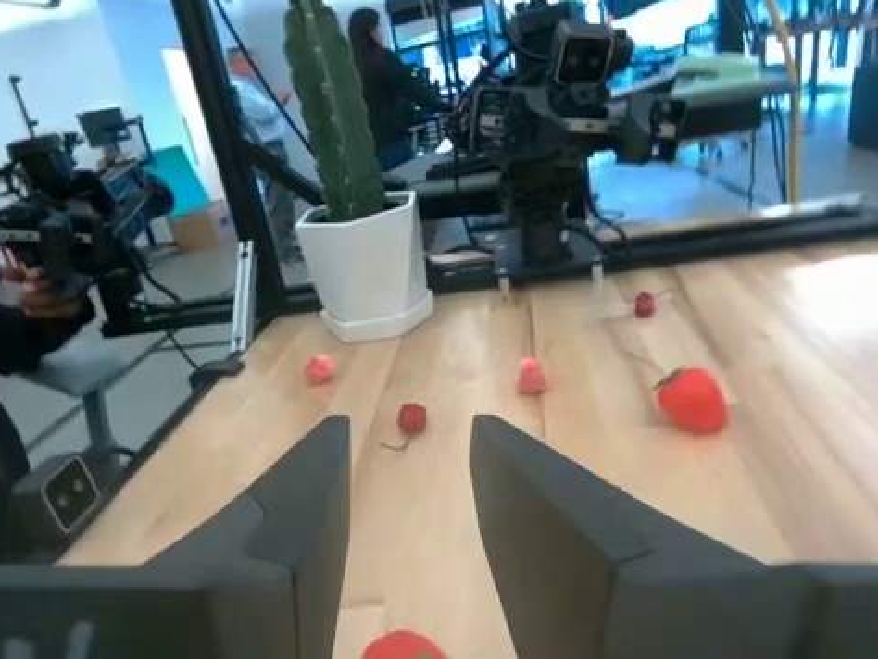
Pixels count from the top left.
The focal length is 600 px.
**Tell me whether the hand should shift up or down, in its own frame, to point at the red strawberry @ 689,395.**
Down.

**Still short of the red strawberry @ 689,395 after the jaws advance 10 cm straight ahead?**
Yes.

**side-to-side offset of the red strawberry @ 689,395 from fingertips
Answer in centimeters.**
Right 20.5 cm.

